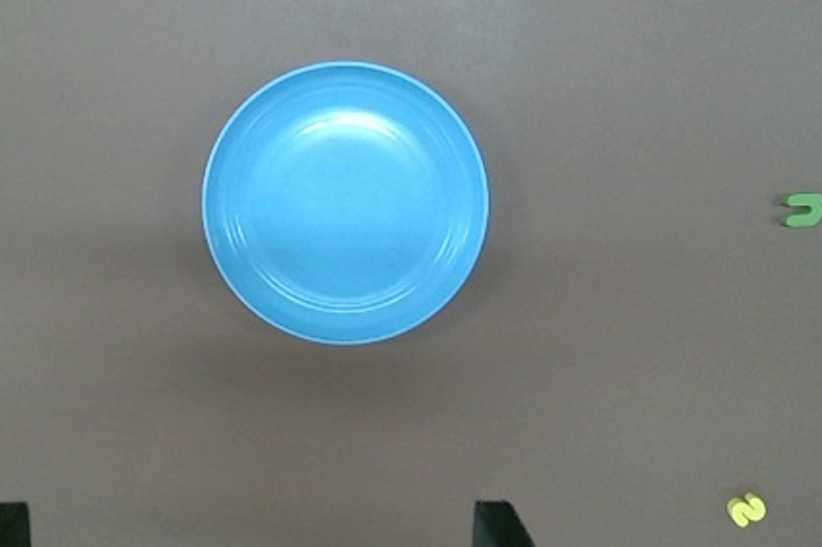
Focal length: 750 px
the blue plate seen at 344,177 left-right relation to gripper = Right
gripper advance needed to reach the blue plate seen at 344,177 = 37.7 cm
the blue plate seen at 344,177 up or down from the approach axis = Up
